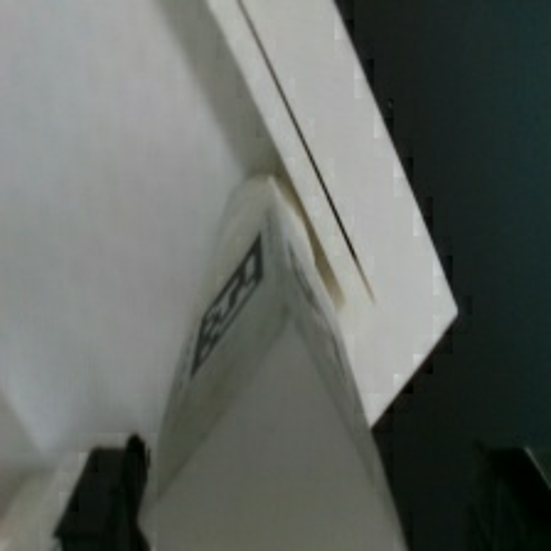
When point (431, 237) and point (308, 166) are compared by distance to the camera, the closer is point (308, 166).
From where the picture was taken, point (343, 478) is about 6.1 cm away.
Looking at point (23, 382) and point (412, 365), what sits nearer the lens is point (412, 365).
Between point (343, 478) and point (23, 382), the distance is 14.6 cm.
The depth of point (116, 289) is 15.0 cm.
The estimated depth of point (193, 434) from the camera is 6.3 cm.
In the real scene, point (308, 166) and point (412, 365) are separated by 5.3 cm, point to point.
